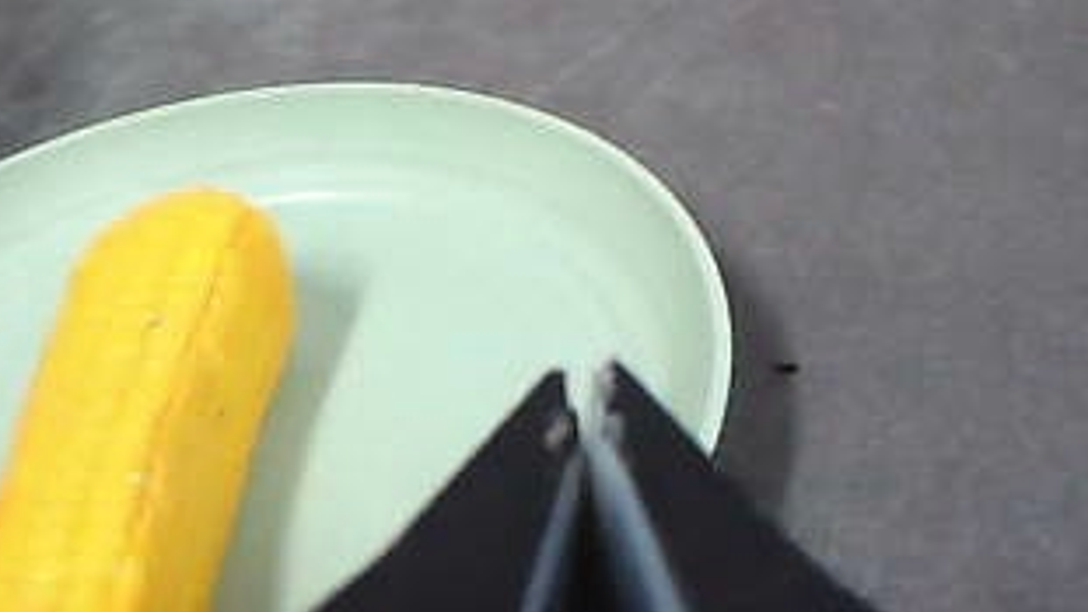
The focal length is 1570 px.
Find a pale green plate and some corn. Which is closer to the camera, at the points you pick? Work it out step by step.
Pale green plate: pixel (477, 246), depth ≈ 34.4 cm
Corn: pixel (96, 561), depth ≈ 24.1 cm
Compare the depths: 24.1 < 34.4
Answer: corn
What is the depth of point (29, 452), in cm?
26.1
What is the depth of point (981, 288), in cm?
32.4
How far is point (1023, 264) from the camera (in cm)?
32.9
